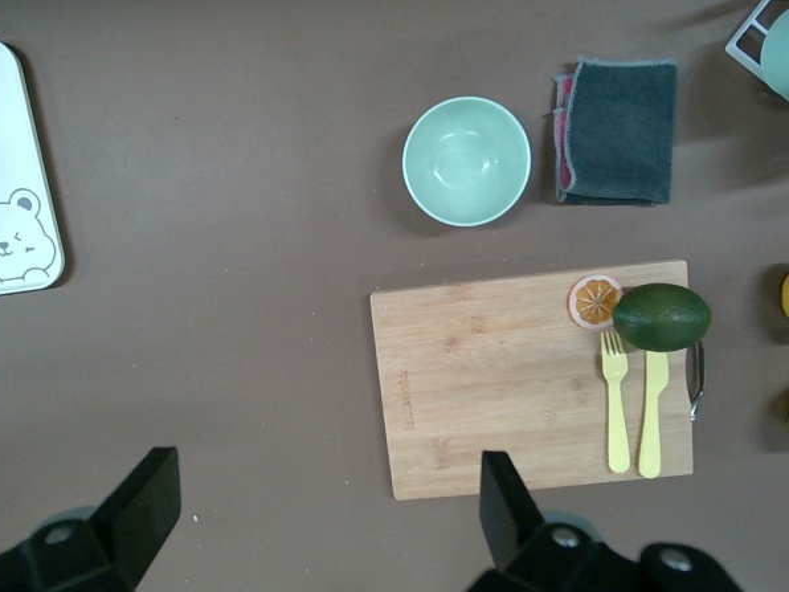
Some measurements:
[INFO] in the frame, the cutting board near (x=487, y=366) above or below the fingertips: above
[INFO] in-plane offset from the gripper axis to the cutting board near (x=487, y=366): right: 14.1 centimeters, then down: 8.0 centimeters
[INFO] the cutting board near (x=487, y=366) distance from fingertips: 40.9 centimeters
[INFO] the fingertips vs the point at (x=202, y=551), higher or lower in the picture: higher
